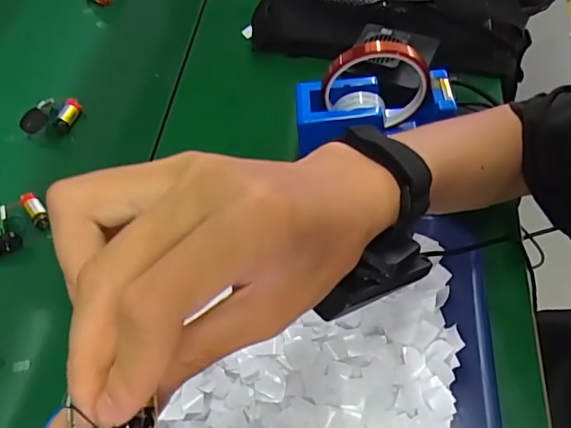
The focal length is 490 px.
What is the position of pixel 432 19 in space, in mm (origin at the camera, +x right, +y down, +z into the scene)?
(142, -188, 474)

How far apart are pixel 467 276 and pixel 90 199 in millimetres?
290

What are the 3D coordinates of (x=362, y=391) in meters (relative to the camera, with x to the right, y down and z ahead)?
(0.053, 0.122, 0.334)

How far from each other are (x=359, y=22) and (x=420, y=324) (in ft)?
1.064

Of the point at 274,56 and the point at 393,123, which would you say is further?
the point at 274,56

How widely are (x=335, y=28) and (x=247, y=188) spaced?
0.423 metres

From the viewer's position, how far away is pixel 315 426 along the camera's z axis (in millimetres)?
325

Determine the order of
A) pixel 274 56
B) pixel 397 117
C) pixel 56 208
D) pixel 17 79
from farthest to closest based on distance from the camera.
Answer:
1. pixel 17 79
2. pixel 274 56
3. pixel 397 117
4. pixel 56 208

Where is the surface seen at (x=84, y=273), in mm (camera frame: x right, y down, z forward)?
(-61, 18, 147)

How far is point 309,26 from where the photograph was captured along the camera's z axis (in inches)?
20.68

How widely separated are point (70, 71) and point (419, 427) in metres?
0.579

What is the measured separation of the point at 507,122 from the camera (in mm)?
340

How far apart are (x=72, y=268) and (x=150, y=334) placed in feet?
0.146

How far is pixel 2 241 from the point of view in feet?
1.404

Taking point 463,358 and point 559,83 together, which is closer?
point 463,358

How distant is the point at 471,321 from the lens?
33.6 cm

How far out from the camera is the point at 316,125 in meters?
0.398

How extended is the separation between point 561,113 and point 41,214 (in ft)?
1.404

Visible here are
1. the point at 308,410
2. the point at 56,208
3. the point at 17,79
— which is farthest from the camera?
the point at 17,79

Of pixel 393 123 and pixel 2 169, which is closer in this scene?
pixel 393 123

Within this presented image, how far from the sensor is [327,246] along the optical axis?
0.182 meters

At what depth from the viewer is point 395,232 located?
0.238m

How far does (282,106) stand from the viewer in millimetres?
588
